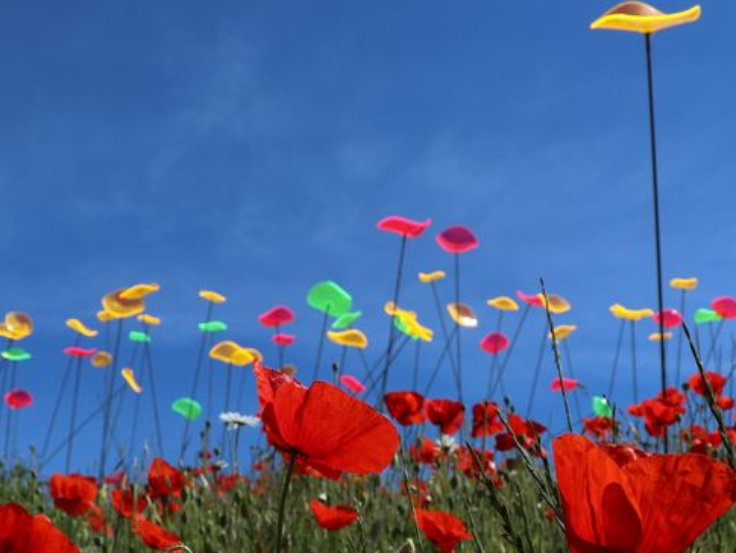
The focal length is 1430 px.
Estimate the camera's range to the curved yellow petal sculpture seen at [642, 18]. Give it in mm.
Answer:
~2506 mm.
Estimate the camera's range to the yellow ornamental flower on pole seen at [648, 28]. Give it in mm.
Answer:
~2511 mm.
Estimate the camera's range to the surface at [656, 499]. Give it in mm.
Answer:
~1528 mm.
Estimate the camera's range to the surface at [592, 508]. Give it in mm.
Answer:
~1542 mm.
